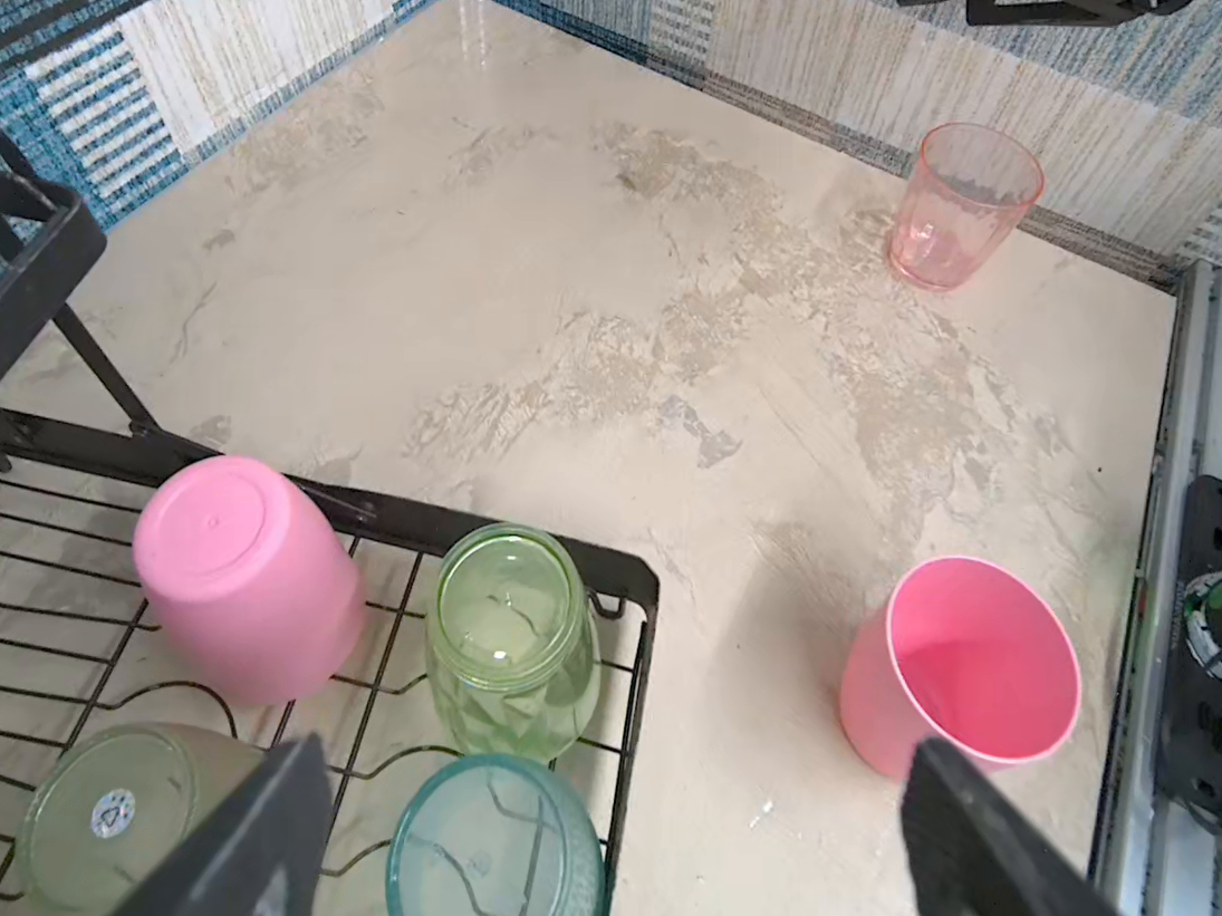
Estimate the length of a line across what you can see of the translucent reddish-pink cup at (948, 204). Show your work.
Actual span ≈ 7.4 cm
Edge pixels: (907, 190), (1014, 228)
Span in the image = √((1014 − 907)² + (228 − 190)²) = 114 px
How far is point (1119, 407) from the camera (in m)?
0.517
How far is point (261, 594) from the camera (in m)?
0.293
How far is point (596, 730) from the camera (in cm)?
37.6
